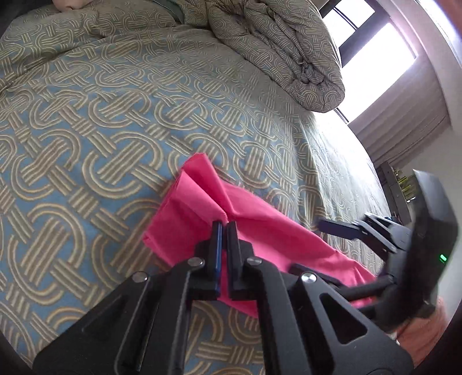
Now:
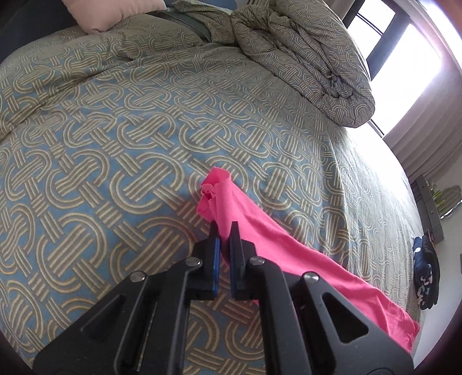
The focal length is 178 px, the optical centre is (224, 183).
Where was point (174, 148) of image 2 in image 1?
[150, 125]
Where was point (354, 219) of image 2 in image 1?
[327, 197]
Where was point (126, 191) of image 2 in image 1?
[100, 174]
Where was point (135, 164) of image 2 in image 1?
[110, 144]
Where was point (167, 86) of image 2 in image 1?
[140, 63]
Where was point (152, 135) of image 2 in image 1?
[127, 112]
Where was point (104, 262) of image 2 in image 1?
[85, 259]
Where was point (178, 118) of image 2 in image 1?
[152, 94]
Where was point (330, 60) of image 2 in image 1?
[304, 48]
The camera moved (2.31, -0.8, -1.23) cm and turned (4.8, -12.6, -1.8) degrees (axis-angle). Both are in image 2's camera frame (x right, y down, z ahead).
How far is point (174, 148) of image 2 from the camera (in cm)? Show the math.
Same point in image 1: (150, 125)
Lens distortion: too large to triangulate
Depth by eye ~ 21.2 cm
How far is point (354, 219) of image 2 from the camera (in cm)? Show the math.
Same point in image 1: (327, 197)
Lens distortion: too large to triangulate
Depth by eye ~ 28.1 cm
